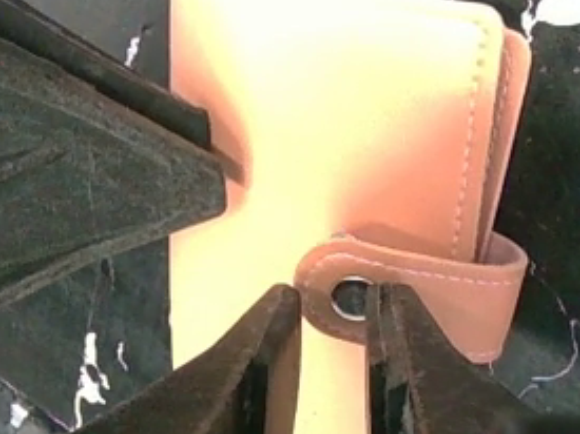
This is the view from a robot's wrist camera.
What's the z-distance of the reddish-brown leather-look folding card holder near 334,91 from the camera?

0.156 meters.

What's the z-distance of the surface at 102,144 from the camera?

0.148 meters.

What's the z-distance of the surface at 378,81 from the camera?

0.150 meters.

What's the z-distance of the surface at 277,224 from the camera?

0.173 meters.

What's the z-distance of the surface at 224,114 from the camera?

0.172 meters.

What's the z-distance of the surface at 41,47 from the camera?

0.153 meters.

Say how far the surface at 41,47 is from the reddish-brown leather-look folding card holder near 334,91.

0.053 meters.

